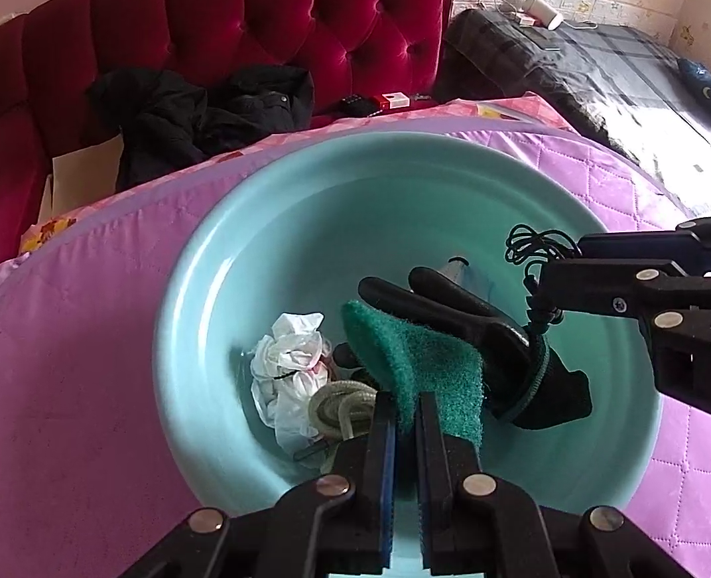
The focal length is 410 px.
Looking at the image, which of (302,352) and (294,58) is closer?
(302,352)

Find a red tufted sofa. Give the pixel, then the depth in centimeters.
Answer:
(276, 8), 80.0 centimeters

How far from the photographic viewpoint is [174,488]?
225 mm

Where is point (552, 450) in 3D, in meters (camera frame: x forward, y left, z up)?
(0.209, -0.116, -0.097)

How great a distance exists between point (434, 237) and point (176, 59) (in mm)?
856

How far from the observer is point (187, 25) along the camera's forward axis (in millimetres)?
744

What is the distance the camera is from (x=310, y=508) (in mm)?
67

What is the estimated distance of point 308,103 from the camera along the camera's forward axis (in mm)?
883

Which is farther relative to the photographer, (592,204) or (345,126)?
(345,126)

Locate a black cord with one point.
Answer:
[531, 243]

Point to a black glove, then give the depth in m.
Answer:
(475,326), 0.212 m

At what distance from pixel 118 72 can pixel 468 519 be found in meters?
1.001

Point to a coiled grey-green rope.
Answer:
(342, 406)

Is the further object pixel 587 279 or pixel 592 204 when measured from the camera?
pixel 592 204

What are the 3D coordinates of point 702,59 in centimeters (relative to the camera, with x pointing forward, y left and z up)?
(128.4, -176.2, 124.8)

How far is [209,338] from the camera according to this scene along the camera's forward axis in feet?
0.686

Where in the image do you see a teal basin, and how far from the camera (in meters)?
[209, 306], 0.214 meters

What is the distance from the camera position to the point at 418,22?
940 millimetres

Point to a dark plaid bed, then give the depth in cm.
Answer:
(641, 81), 102.6 cm

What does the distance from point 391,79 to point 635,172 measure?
2.709ft

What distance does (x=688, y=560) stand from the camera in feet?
0.583

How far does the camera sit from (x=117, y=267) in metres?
0.310

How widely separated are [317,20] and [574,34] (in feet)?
3.032
